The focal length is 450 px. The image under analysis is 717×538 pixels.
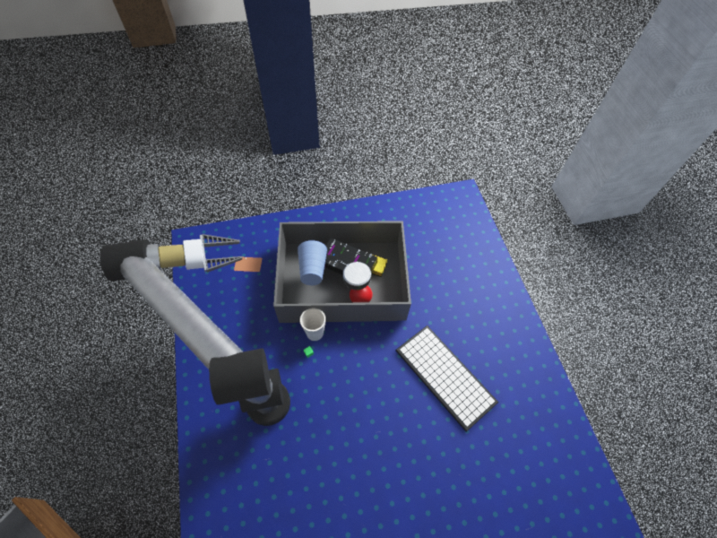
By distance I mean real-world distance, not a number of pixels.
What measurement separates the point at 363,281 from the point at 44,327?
1.683 m

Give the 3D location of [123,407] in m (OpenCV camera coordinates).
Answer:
(-1.010, 0.595, 1.930)

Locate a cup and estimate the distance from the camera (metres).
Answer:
(313,322), 1.379 metres

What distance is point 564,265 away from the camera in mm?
2345

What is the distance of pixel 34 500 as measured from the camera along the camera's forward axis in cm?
139.3

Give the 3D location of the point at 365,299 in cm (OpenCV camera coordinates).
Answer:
(2.1, 9.3, 138.6)

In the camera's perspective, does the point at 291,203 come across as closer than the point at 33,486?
No

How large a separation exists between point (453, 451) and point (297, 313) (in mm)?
586

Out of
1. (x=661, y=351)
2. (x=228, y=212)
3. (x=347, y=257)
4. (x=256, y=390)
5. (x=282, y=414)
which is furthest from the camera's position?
(x=228, y=212)

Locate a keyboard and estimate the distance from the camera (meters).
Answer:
(446,377), 1.312 meters

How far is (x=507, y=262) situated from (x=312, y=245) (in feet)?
2.212

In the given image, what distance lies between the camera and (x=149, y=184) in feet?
8.392

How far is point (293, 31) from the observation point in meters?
2.076

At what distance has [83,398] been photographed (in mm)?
1945

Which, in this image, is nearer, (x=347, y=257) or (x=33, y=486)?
(x=347, y=257)

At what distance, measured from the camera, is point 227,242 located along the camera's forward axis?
4.029 feet

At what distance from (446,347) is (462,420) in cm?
21.5

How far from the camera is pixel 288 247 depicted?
60.80 inches

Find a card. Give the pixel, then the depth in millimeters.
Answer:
(248, 264), 1507 millimeters

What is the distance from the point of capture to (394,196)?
5.483ft
